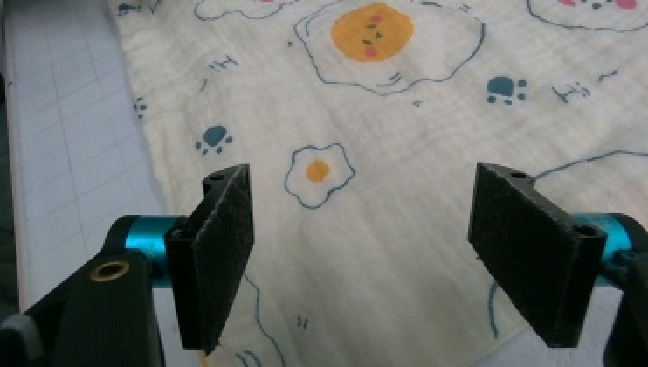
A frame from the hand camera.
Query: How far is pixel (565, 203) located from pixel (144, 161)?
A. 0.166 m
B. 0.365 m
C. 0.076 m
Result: A.
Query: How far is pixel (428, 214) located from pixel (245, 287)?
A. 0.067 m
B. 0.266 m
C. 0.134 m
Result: A.
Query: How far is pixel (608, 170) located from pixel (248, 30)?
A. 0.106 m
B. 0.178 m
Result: B.
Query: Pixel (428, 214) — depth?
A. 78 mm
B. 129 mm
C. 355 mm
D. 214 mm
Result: B.
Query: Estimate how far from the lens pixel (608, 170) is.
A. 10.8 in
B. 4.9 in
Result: B.
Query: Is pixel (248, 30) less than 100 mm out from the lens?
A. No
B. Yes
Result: A.
